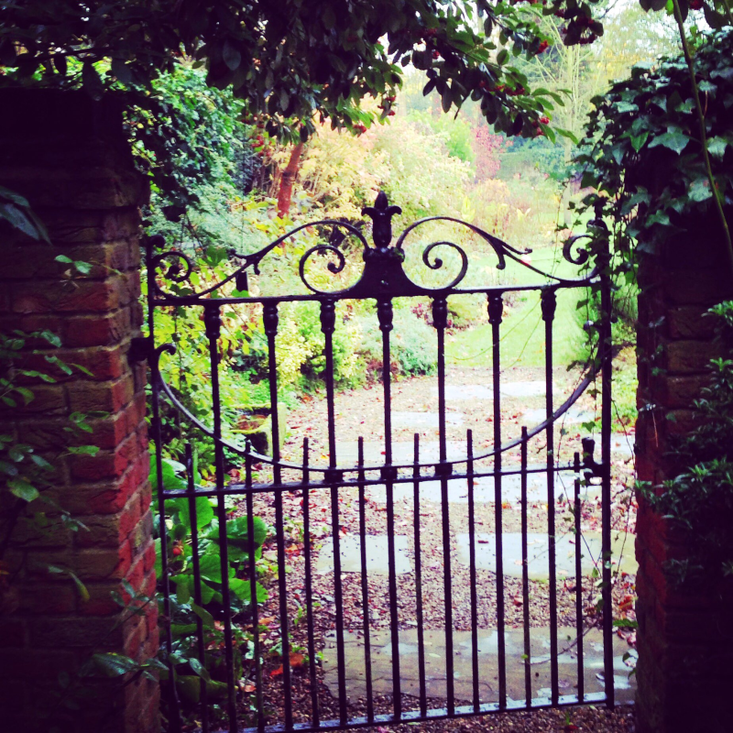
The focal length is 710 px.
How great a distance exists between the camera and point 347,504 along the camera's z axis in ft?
17.4

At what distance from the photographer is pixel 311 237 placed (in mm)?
6523

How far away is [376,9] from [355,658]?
250cm

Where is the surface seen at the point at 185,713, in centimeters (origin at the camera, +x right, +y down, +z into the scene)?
(-66, 127, 260)

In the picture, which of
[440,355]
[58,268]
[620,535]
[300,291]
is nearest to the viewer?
[58,268]

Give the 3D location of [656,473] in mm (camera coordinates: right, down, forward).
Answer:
(922, 339, 2262)

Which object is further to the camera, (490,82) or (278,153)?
(278,153)

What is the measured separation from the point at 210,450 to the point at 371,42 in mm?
3302

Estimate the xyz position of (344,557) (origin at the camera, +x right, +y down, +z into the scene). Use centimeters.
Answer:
(-13, 113, 420)

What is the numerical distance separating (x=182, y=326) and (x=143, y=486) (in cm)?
166

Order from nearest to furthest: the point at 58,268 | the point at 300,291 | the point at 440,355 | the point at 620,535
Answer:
the point at 58,268
the point at 440,355
the point at 620,535
the point at 300,291

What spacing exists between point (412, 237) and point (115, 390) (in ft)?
30.6

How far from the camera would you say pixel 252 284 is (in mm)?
6801

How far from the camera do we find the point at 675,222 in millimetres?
2049

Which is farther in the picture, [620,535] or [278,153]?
[278,153]

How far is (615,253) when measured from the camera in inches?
91.2

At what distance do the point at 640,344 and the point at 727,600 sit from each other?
822mm

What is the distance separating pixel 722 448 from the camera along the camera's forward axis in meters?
2.06

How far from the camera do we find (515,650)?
3111 millimetres

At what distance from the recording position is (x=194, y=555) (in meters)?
2.40

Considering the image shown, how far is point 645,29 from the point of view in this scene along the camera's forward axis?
9242 mm

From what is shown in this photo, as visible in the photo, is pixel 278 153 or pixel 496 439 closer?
pixel 496 439

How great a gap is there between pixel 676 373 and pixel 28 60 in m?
2.10
